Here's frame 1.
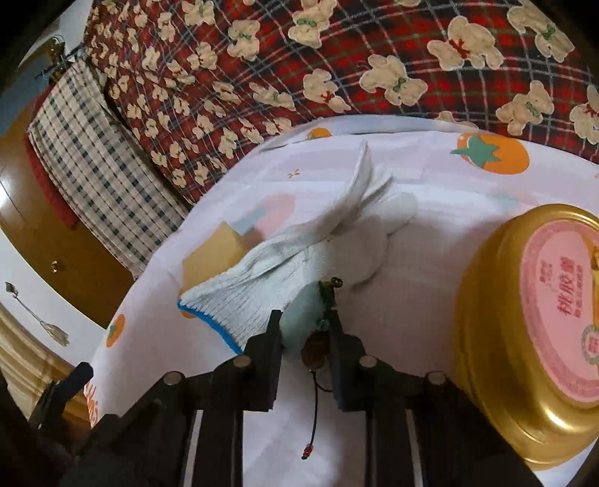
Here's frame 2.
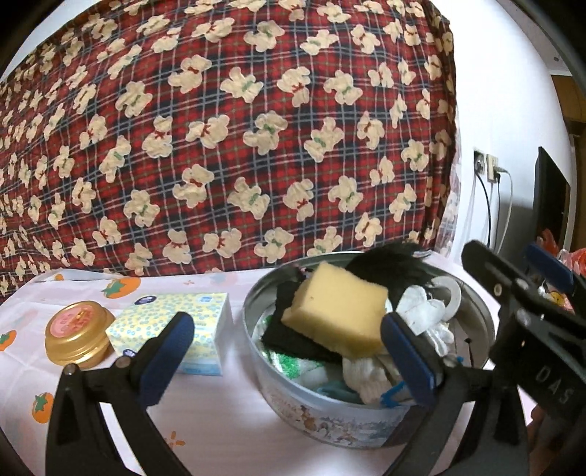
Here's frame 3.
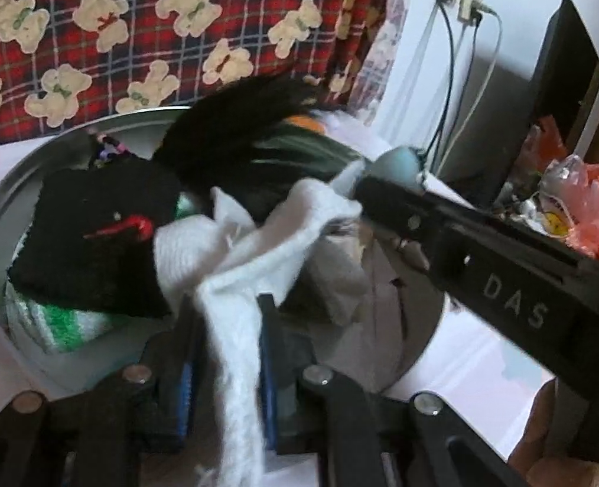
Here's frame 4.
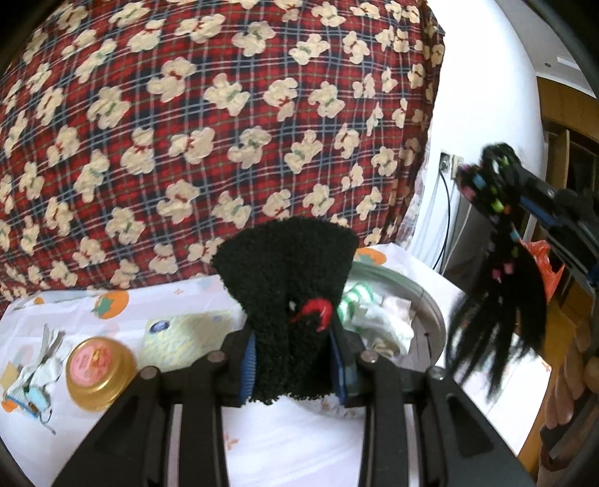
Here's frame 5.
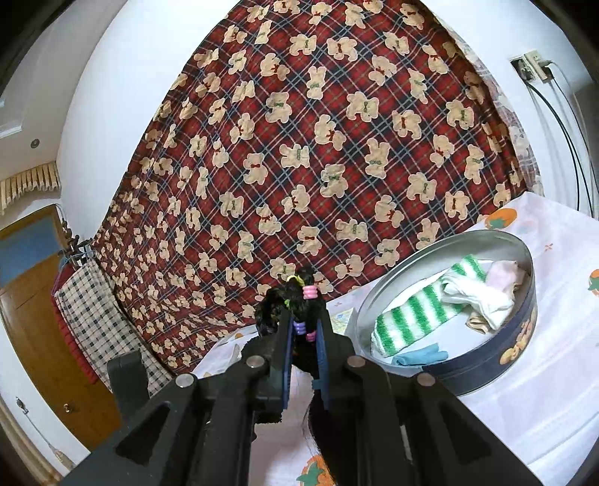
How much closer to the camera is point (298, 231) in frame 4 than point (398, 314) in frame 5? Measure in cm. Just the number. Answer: 16.8
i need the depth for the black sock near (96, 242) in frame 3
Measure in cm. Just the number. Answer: 15.2
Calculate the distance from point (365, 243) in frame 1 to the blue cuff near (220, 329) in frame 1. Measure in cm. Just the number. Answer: 10.9
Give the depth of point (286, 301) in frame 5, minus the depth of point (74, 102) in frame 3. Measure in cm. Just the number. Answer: -18.9
